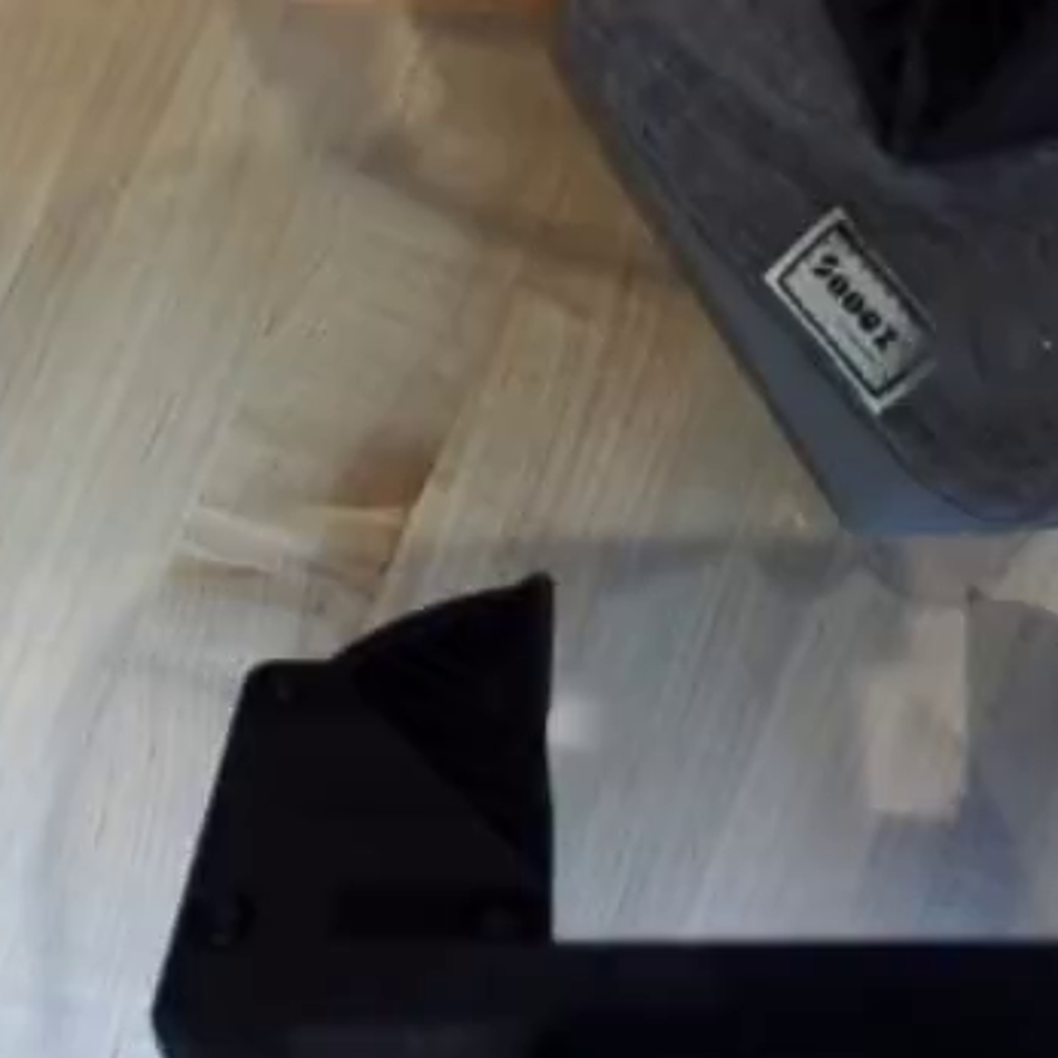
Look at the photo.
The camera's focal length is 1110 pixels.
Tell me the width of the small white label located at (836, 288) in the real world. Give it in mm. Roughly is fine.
roughly 18mm

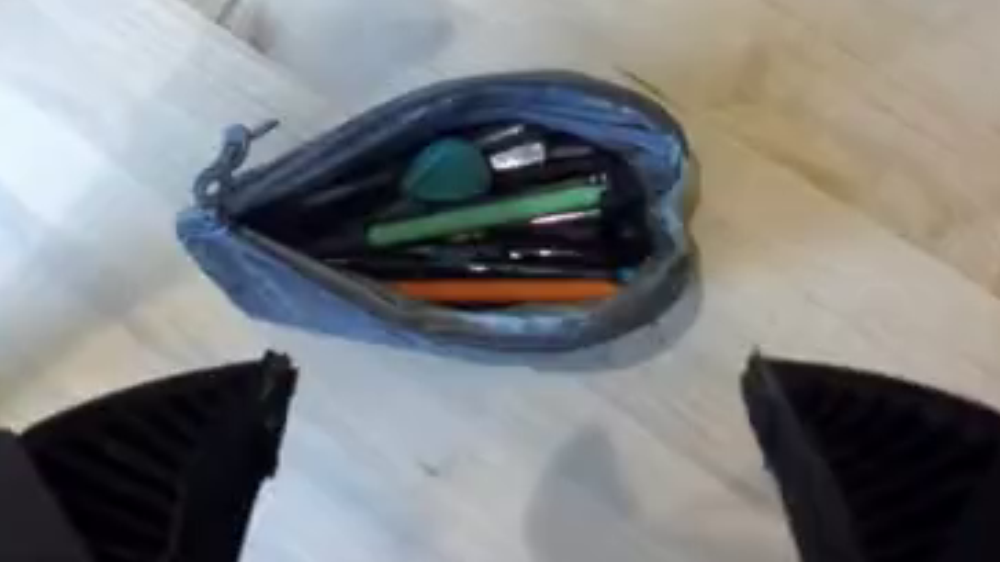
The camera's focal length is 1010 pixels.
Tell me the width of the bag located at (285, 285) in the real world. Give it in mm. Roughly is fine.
roughly 110mm

